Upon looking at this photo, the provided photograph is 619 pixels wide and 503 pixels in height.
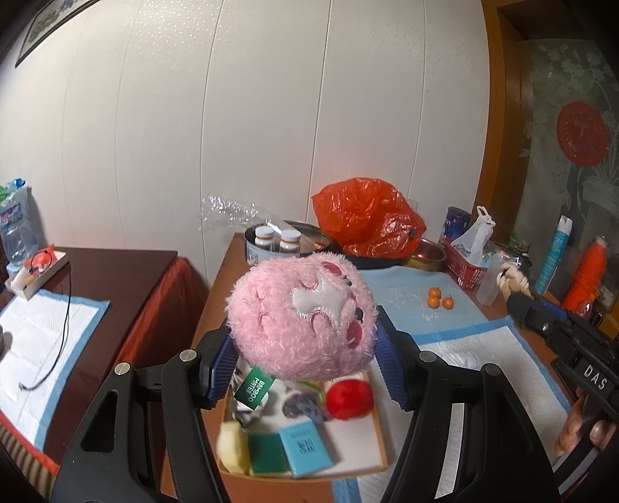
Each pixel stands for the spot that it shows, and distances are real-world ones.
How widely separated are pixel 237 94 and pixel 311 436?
2.950 feet

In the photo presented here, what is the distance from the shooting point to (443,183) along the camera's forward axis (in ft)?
2.818

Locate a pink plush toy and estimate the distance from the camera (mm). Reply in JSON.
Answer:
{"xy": [302, 315], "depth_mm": 87}

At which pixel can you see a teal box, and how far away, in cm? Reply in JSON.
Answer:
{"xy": [306, 447], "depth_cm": 22.4}

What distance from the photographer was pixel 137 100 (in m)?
0.579

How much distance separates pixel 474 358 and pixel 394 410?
188 millimetres

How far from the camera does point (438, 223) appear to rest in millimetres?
938

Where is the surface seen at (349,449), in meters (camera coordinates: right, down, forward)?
(0.059, 0.271, 0.242)

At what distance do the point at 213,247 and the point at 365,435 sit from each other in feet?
2.672

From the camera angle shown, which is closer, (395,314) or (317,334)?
(317,334)

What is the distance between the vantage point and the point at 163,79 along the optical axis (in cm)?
56.6

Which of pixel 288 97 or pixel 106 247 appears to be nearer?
pixel 288 97

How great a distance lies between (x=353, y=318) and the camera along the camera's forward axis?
97mm

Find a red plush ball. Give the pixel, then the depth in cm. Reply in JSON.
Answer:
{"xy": [349, 399], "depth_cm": 27.8}

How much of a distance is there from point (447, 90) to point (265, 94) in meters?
0.726

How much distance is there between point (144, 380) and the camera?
6.2 centimetres

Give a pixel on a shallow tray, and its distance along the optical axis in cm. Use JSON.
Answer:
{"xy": [377, 437], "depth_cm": 24.7}

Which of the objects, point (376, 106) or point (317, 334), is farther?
point (376, 106)

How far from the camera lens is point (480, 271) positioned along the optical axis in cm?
59.1

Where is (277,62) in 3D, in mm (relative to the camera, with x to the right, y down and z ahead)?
(-98, -640, 606)

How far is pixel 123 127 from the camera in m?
0.615
